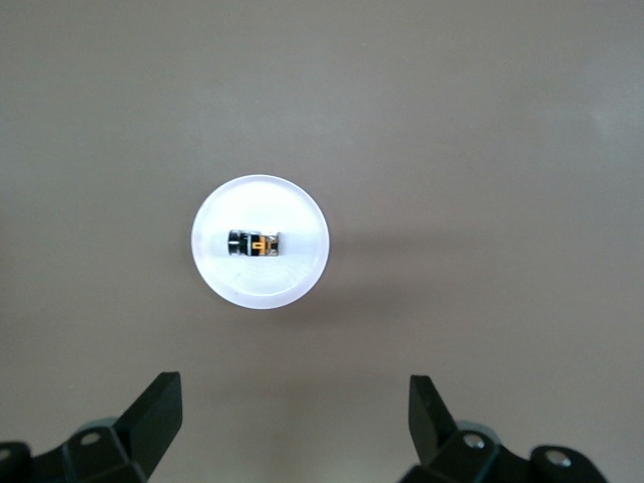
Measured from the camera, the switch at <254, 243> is 0.509 metres away.
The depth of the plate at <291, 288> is 0.551 metres.
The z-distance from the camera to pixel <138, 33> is 0.495 metres.
